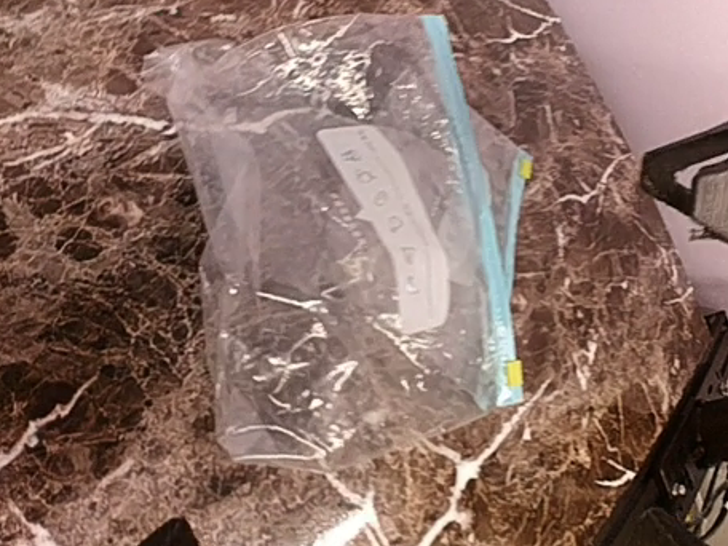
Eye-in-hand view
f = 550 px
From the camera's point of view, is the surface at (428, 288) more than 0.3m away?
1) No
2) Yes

1) No

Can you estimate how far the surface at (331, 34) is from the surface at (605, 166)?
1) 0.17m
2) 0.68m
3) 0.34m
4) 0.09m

3) 0.34m

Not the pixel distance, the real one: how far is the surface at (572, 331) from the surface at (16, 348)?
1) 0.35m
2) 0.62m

1) 0.35m

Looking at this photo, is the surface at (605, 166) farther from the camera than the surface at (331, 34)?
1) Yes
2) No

1) Yes

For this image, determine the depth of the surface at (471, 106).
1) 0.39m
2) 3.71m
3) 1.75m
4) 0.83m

1) 0.39m

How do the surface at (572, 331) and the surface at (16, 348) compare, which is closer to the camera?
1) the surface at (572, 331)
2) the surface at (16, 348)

2) the surface at (16, 348)

